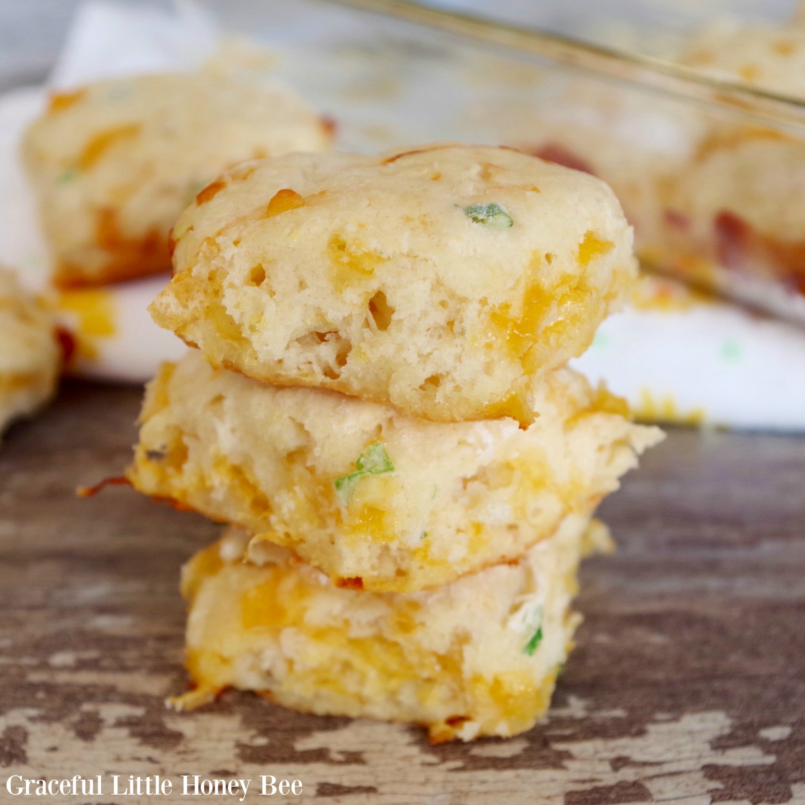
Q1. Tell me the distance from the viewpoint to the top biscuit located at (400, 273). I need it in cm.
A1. 15.1 cm

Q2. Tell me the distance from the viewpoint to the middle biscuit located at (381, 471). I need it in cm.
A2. 15.9 cm

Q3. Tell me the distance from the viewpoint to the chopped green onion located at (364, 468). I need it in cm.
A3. 15.9 cm

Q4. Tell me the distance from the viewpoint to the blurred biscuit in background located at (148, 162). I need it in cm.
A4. 26.5 cm

